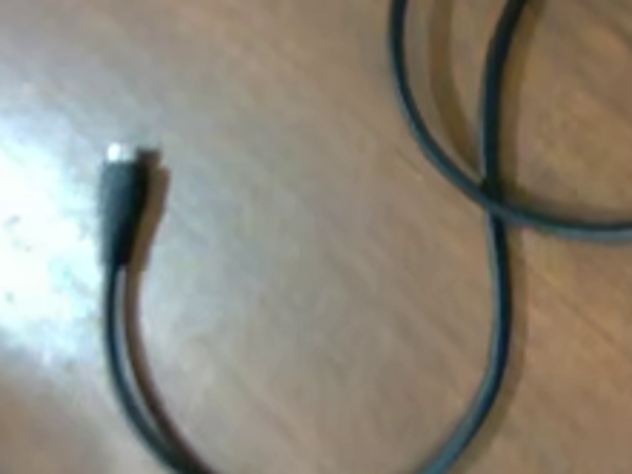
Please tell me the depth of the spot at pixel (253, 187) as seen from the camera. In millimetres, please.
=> 333 millimetres.
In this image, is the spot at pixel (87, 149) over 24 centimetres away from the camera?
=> Yes.
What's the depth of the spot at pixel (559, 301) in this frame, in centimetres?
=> 27.6 centimetres.
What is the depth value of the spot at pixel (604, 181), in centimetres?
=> 27.5 centimetres.
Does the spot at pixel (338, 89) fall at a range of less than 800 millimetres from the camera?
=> Yes.
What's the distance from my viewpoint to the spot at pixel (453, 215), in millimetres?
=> 297 millimetres.
